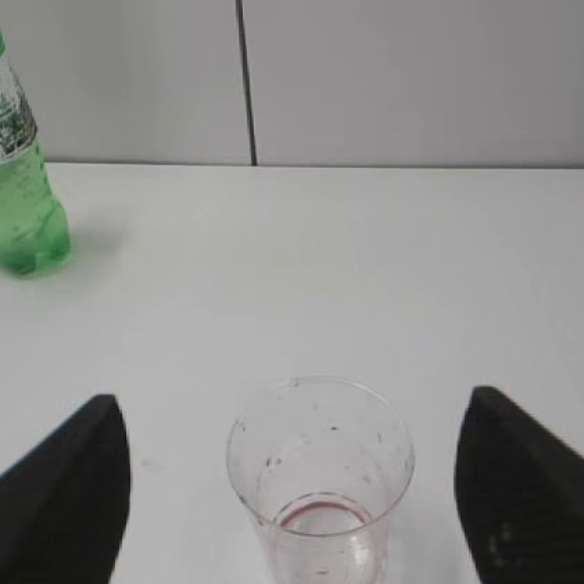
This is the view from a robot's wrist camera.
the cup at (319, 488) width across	0.067 meters
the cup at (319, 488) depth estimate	0.353 meters
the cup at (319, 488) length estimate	0.102 meters
